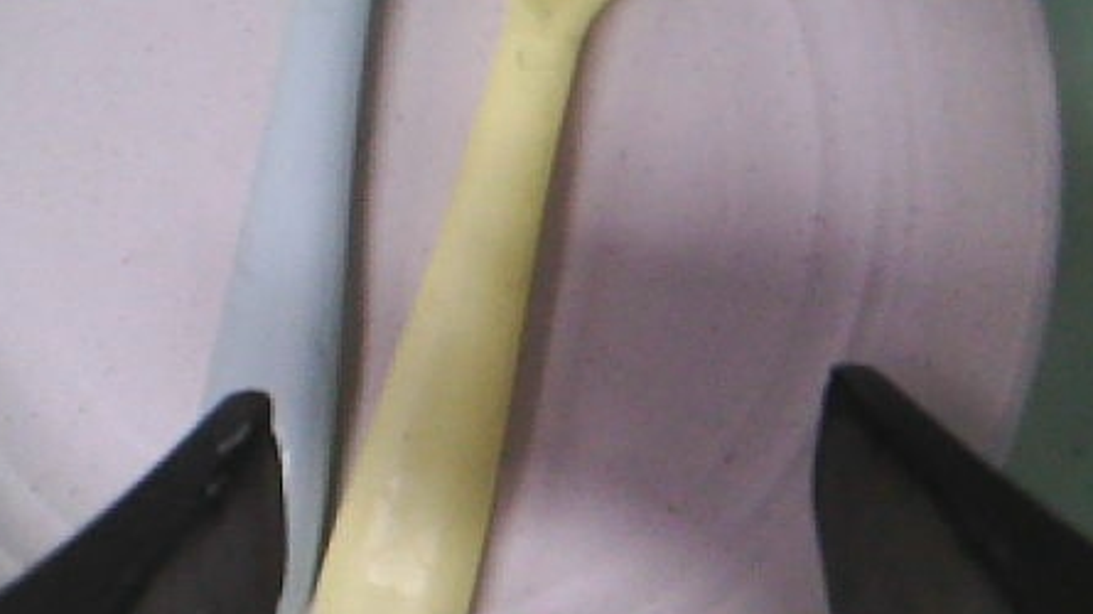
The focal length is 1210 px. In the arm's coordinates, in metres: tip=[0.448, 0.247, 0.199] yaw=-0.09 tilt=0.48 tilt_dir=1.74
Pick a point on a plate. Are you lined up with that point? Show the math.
Plate: pixel (846, 197)
Going straight down, the gripper lands at: (628, 396)
Gap right in the picture ≈ 0.034 m
Gap up in the picture ≈ 0.028 m
Picture right, in the arm's axes = (cos(yaw), sin(yaw)) = (cos(-0.09), sin(-0.09)) = (0.996, -0.090)
Picture up, in the arm's axes = (-sin(yaw), cos(yaw)) = (0.090, 0.996)
Move = gap right · picture right + gap up · picture up = 0.034 · (0.996, -0.090) + 0.028 · (0.090, 0.996) = (0.036, 0.025) m
Goal = tip + move = (0.448, 0.247) + (0.036, 0.025) = (0.484, 0.272) m
Length of the move = √(0.036² + 0.025²) = 0.044 m
Lined up (within 0.02 m)? 0.044 ≥ 0.02, so no
